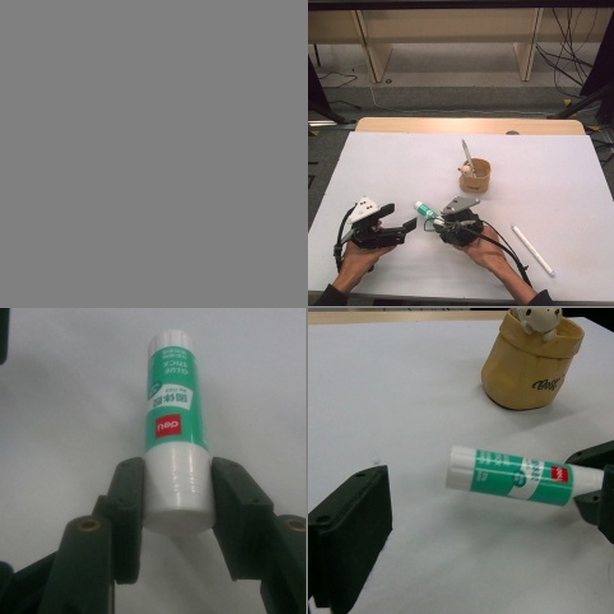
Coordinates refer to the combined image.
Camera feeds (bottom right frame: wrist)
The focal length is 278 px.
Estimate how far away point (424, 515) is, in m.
0.175
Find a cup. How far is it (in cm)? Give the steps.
Location: (531, 366)
Edges: (495, 344), (564, 376)
Size in pixels = sqrt((564 - 495)**2 + (376 - 344)**2) = 76 px
True size ~ 7.4 cm
Depth = focal length * true size / size in pixels = 278 * 7.4 / 76 = 27.1 cm
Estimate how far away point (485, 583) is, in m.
0.152
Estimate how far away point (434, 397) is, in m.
0.270
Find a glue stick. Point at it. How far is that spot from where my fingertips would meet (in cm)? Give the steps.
Where the fingertips would meet: at (497, 479), depth ~ 11.4 cm
Glue stick: at (508, 476), depth ~ 15.1 cm
Ahead = object depth - fingertip depth = 15.1 - 11.4 = 3.7 cm
Right of the fingertips ~ 1.0 cm
Down from the fingertips ~ 0.1 cm
Total distance = sqrt(ahead**2 + right**2 + down**2) = sqrt(3.7**2 + 1.0**2 + 0.1**2) = 3.8 cm
